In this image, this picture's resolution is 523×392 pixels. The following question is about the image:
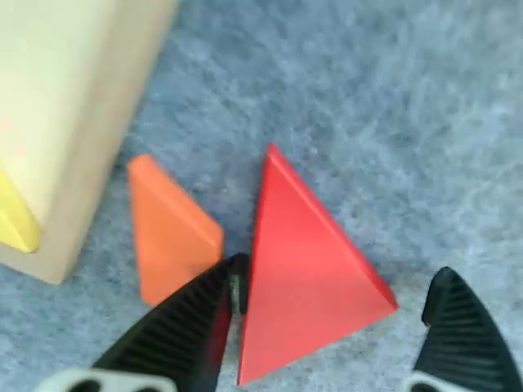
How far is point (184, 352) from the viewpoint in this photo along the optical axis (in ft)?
0.27

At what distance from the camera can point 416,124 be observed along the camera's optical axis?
9.9 centimetres

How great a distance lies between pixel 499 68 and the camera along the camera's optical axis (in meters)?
0.09

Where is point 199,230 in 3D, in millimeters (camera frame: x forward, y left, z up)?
(107, 21, -10)

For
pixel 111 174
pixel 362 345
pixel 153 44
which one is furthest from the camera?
pixel 362 345

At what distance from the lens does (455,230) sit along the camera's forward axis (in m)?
0.11

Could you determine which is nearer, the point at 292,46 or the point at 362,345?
the point at 292,46

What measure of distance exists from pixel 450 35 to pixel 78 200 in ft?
0.36

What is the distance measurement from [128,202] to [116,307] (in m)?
0.04

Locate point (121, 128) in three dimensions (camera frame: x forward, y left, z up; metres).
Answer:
(0.100, 0.040, 0.018)

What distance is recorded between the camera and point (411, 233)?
0.374 ft

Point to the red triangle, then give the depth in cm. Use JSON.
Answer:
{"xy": [306, 270], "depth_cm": 11.0}

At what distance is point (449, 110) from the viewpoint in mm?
97

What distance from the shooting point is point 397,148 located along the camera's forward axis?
0.336ft

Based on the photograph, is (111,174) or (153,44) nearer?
(153,44)

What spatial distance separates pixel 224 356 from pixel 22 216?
0.09 metres

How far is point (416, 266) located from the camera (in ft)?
0.39
